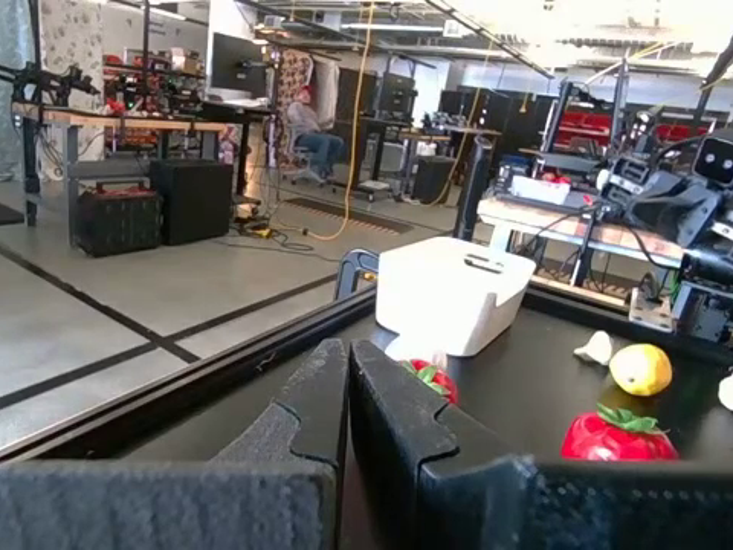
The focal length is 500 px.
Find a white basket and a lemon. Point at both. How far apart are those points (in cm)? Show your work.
White basket: at (452, 283), depth ≈ 52.4 cm
Lemon: at (640, 361), depth ≈ 49.3 cm
Gap across the image ≈ 19.8 cm
Depth gap = 52.4 - 49.3 = 3.1 cm
Straight-line distance = √(gap across the image² + depth gap²) = √(19.8² + 3.1²) = 20.0 cm
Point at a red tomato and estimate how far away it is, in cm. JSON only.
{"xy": [610, 436], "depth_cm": 32.6}
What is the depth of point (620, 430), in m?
0.33
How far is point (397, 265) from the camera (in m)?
0.56
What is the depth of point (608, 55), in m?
4.48
